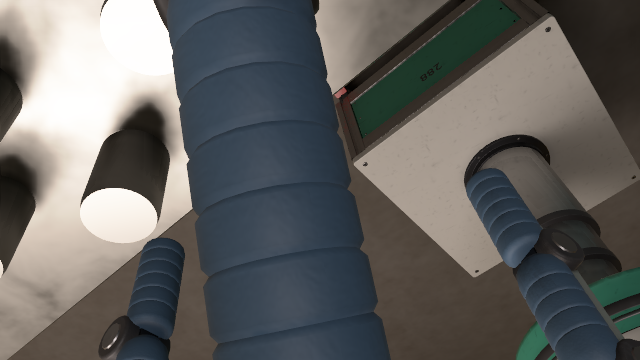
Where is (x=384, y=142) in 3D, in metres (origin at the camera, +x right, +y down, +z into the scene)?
(0.136, -0.079, 1.091)

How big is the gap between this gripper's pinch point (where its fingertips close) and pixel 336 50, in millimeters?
225

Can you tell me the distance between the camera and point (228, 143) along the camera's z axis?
0.05 metres

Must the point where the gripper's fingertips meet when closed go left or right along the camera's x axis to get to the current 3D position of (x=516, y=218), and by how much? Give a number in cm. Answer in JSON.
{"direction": "right", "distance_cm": 6.9}

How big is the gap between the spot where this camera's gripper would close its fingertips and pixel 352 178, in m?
1.38

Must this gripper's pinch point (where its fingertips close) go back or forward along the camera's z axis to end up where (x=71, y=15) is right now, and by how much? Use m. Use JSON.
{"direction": "forward", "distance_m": 0.171}

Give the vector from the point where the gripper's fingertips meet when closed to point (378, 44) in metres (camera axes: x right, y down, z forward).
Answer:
(0.049, -0.087, 0.210)

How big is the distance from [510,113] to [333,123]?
111.6cm

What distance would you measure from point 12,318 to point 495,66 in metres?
0.89

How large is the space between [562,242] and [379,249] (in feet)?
5.28

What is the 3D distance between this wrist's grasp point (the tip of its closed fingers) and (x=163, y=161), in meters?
0.26

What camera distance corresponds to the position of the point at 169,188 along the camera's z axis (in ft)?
1.45

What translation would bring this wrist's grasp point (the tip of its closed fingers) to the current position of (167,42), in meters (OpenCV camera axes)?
(-0.081, -0.063, 0.116)

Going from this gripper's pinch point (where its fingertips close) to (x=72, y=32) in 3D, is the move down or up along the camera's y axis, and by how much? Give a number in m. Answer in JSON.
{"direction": "up", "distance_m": 0.087}

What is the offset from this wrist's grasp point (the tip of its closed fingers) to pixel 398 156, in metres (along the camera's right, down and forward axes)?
(0.174, -0.037, 0.943)

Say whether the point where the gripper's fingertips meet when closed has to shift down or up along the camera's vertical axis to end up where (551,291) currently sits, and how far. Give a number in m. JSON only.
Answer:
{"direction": "down", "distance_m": 0.046}

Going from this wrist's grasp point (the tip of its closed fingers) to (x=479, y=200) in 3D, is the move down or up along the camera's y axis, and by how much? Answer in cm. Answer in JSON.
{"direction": "down", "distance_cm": 2.1}

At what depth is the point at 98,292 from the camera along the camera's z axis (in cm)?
171.2

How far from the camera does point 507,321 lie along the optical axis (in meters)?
2.10

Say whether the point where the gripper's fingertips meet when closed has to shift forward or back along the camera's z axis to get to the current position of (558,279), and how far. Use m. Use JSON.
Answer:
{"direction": "back", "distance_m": 0.027}
